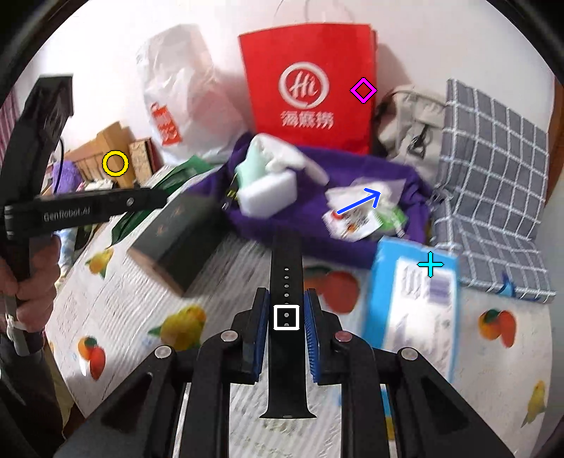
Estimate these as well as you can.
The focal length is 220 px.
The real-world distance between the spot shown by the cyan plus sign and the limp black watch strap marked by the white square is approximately 14.5 centimetres.
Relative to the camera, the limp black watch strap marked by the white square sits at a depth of 11.6 centimetres.
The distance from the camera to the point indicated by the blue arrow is 25.6 centimetres.
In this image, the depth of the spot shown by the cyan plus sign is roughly 16.9 centimetres.
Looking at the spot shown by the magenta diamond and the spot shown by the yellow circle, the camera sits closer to the spot shown by the magenta diamond.
